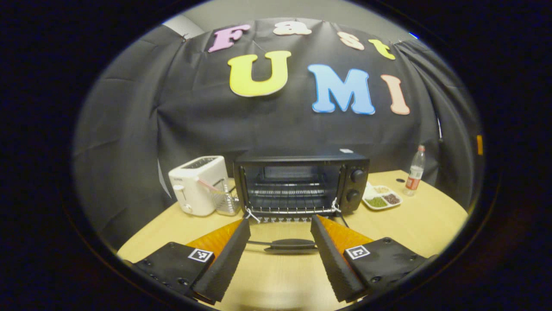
- what is distance of the white toaster @ column 199, row 185 to the camera
- The distance between the lens and the white toaster @ column 199, row 185 is 363 mm.
- Find the real distance, not the image one, between the spot at pixel column 233, row 82 and the white toaster @ column 199, row 185.
- Measured in 3D, the distance from the spot at pixel column 233, row 82 to the white toaster @ column 199, row 185 is 576 mm.
- Given the spot at pixel column 194, row 172 and the spot at pixel column 243, row 136, return the one farther from the camera.
- Between the spot at pixel column 194, row 172 and the spot at pixel column 243, row 136, the more distant from the lens is the spot at pixel column 243, row 136.
- Between the spot at pixel column 252, row 178 and the spot at pixel column 267, row 149, which is nearer the lens?
- From the camera's viewpoint, the closer of the spot at pixel column 267, row 149 and the spot at pixel column 252, row 178 is the spot at pixel column 252, row 178.
- If I'm looking through this camera, how far away is the spot at pixel column 233, row 82?
- The spot at pixel column 233, row 82 sits 586 mm from the camera.
- What's the distance to the spot at pixel column 335, row 230 from the camera position?
- From the viewpoint of this photo, the spot at pixel column 335, row 230 is 103 mm away.
- What's the distance to the spot at pixel column 224, row 136 from the camera position?
- The camera depth at the spot at pixel column 224, row 136 is 658 mm.
- What is the distance between the spot at pixel column 194, row 172 and the spot at pixel column 267, row 149, measured point to point?
- Going straight from the spot at pixel column 194, row 172 to the spot at pixel column 267, row 149 covers 275 mm.
